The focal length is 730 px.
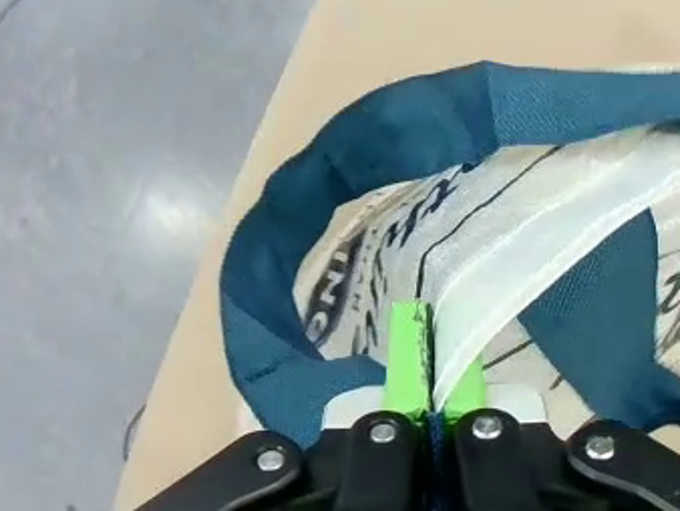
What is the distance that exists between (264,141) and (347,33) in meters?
0.099

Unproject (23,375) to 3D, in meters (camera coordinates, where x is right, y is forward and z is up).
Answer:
(-0.709, 1.524, -0.276)

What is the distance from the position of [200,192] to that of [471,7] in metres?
1.059

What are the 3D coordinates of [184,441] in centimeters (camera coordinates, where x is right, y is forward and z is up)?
(-11.4, 51.3, -13.5)

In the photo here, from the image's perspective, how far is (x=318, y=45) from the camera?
0.520 m

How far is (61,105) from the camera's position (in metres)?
1.591

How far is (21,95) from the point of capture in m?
1.622

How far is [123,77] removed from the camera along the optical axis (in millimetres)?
1562

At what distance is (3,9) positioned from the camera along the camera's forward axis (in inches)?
66.04

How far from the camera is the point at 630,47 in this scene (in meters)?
0.466

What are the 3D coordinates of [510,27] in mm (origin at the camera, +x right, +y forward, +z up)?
(119, 488, 160)

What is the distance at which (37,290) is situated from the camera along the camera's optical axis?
5.059 ft

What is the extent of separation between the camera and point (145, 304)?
1479 mm

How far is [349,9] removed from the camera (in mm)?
518

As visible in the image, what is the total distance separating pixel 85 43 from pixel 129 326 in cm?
66.7
